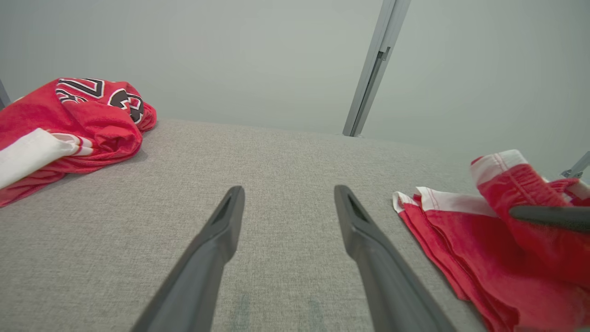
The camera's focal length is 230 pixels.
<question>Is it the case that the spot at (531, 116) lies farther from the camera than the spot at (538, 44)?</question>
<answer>yes</answer>
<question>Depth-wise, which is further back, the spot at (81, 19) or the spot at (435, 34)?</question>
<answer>the spot at (435, 34)</answer>
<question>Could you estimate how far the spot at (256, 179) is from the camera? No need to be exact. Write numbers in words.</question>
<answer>ten inches</answer>
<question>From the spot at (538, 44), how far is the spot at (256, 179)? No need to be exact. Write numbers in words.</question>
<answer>thirty-five inches</answer>
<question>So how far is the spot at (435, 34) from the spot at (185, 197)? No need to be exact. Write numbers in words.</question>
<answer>twenty-eight inches</answer>
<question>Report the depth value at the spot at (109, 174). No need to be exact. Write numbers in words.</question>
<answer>nine inches</answer>
